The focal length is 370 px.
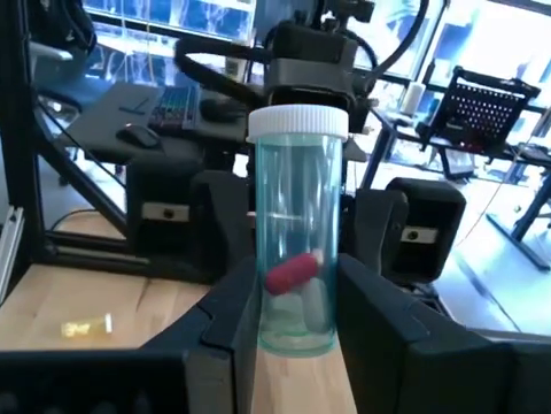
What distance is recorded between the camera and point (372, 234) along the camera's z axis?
0.648 ft

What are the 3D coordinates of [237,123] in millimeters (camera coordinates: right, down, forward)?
(-105, -227, 1009)

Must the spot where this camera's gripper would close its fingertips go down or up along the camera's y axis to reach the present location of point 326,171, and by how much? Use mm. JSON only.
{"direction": "up", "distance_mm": 28}

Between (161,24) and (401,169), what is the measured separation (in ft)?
8.498

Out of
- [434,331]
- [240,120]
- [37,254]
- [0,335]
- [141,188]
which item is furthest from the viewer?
[240,120]

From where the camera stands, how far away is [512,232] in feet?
10.049

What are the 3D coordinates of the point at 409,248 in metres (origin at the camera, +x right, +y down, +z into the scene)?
(0.076, 0.024, 0.214)

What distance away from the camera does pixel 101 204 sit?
1.811ft

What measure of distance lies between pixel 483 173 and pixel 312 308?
14.041ft

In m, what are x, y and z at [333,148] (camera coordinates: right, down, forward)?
(0.016, -0.016, 0.104)

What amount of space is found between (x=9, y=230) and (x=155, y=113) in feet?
2.026

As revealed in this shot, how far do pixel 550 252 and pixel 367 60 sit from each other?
3.450 m

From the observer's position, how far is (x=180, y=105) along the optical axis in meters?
1.144

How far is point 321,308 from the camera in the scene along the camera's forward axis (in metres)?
0.107

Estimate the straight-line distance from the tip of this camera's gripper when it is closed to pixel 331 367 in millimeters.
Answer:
505

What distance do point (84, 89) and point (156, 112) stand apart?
1.640 meters

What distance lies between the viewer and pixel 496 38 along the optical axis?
3.494 m

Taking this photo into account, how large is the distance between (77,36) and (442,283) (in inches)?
106.84

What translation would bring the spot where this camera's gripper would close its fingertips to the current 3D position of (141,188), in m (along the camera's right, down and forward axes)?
(-0.075, -0.028, 0.077)

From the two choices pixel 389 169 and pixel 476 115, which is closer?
pixel 476 115

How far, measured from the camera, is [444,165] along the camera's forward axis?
147.23 inches

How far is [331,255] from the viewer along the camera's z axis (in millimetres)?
108

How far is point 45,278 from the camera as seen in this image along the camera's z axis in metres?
0.572

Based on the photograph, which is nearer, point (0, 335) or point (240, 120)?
point (0, 335)

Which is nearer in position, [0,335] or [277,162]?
[277,162]

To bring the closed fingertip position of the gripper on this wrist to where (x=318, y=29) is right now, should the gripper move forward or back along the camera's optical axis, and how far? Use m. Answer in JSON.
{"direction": "forward", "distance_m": 0.138}

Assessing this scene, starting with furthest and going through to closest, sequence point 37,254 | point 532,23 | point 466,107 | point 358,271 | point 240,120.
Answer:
point 532,23, point 466,107, point 240,120, point 37,254, point 358,271
